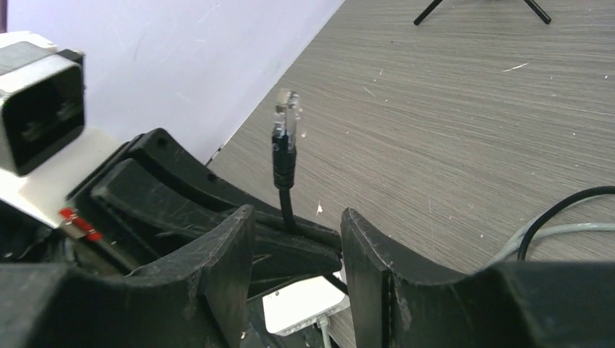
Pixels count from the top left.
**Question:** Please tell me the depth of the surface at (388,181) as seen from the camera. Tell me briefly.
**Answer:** The range from the camera to the surface at (388,181) is 38.6 cm.

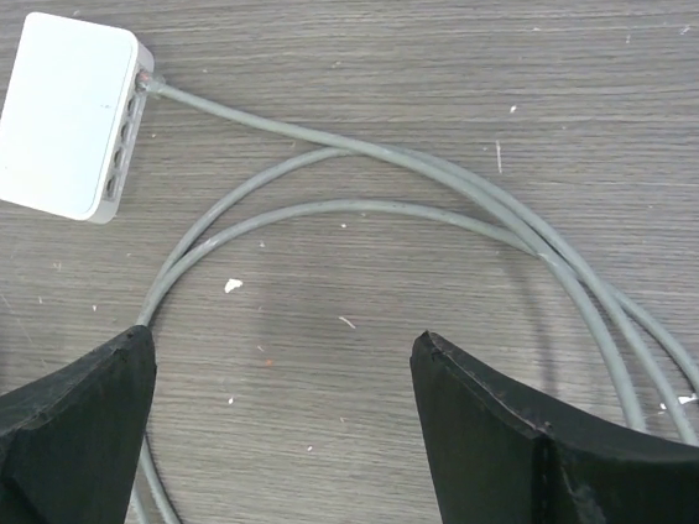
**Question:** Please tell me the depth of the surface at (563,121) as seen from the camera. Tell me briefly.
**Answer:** The range from the camera to the surface at (563,121) is 28.1 cm.

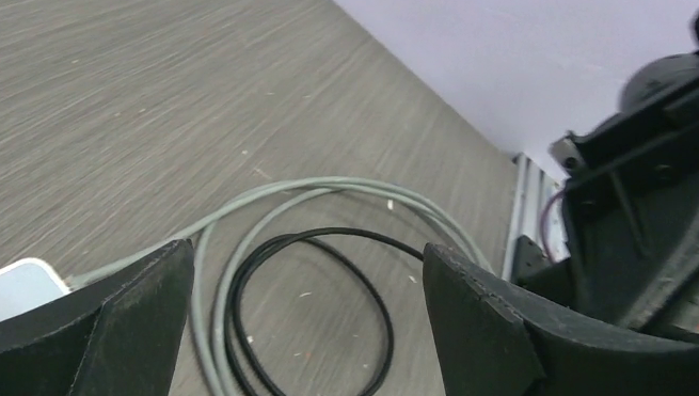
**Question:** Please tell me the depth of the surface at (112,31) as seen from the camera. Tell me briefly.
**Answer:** The range from the camera to the surface at (112,31) is 39.1 cm.

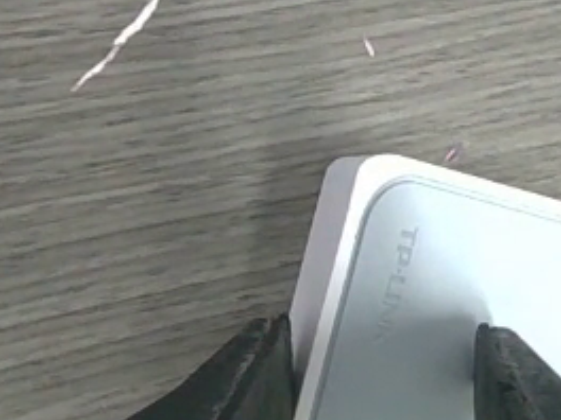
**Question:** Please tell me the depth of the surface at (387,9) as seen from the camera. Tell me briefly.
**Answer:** The range from the camera to the surface at (387,9) is 16.6 cm.

